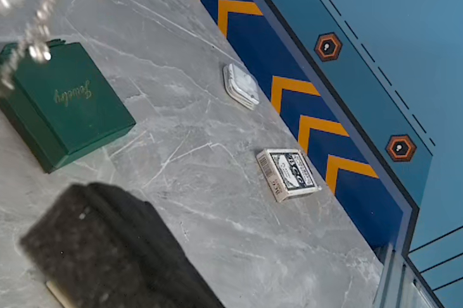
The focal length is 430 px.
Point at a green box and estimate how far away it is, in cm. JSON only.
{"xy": [67, 114], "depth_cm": 32.4}
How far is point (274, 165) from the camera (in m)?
0.554
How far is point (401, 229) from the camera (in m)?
0.731
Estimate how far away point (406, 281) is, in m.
0.704
